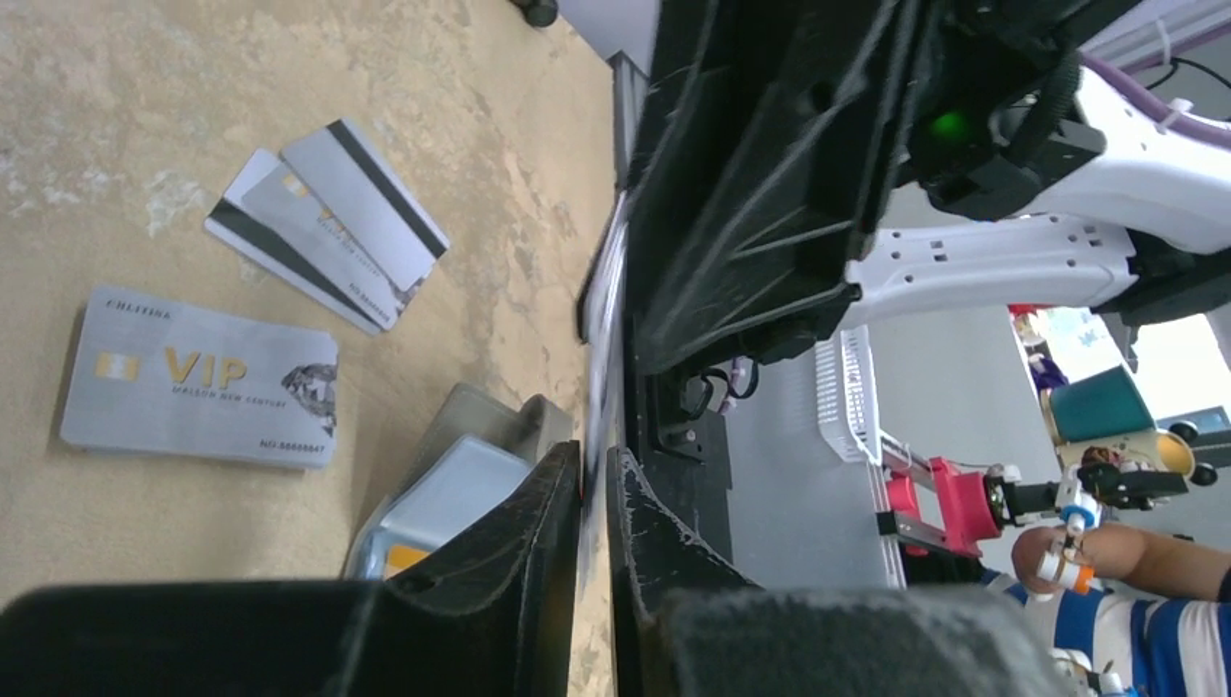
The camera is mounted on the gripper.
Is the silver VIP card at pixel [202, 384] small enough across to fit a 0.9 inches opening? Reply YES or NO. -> NO
